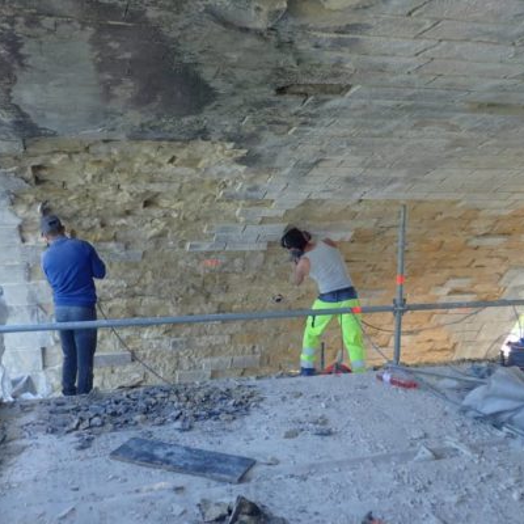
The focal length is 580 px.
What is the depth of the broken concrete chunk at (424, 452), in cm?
254.8
